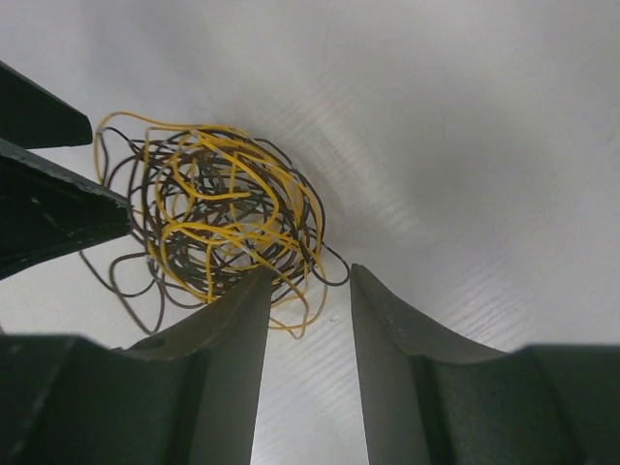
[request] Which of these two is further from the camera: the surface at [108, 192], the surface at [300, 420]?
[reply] the surface at [300, 420]
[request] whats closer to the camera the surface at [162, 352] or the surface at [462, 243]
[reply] the surface at [162, 352]
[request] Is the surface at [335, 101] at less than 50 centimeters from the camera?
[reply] yes
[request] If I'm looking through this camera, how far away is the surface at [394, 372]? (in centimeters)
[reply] about 7.3 centimeters
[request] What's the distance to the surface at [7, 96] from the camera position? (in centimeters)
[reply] about 14.9 centimeters
